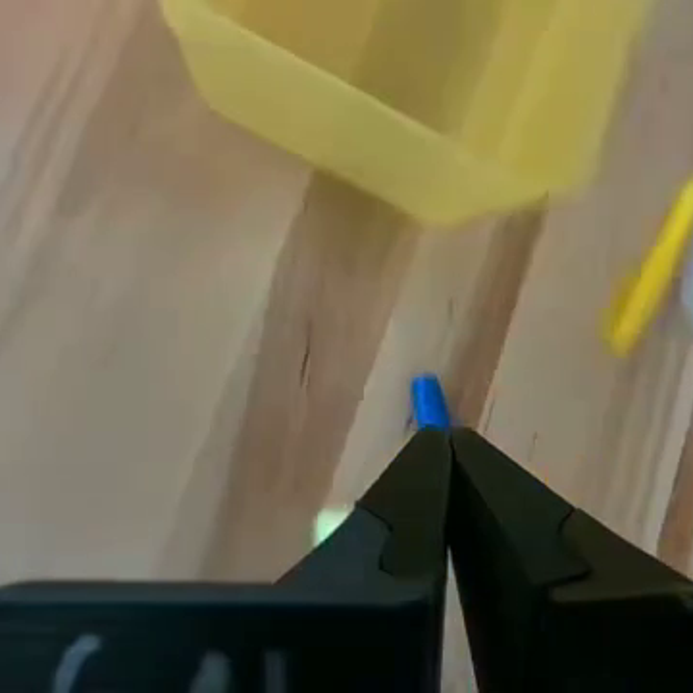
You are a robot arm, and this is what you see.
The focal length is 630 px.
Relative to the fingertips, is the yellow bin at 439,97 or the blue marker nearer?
That would be the blue marker.
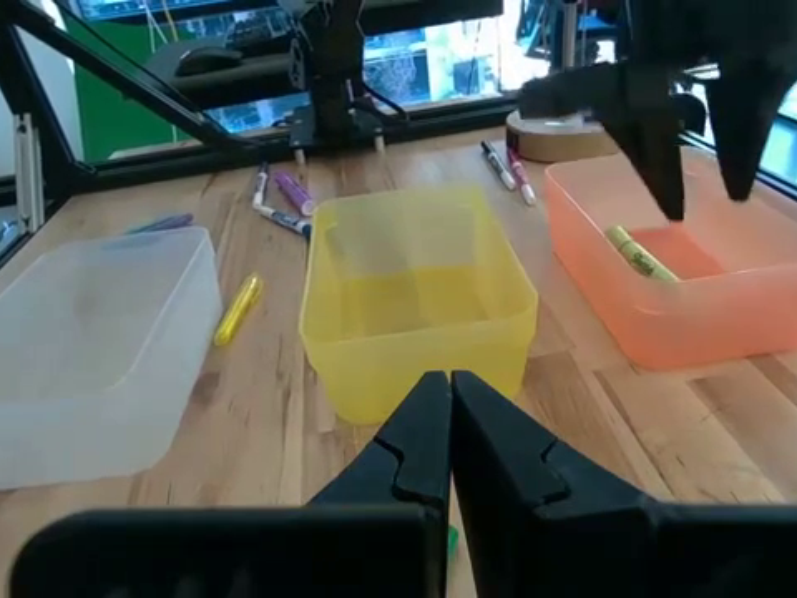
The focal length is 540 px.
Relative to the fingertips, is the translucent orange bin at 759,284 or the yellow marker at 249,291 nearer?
That would be the translucent orange bin.
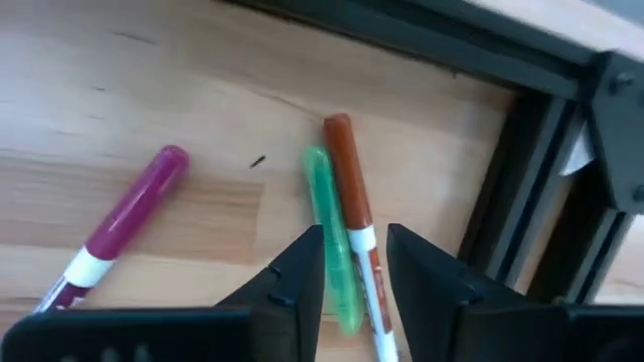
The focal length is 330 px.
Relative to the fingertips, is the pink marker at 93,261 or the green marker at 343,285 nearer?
That would be the green marker.
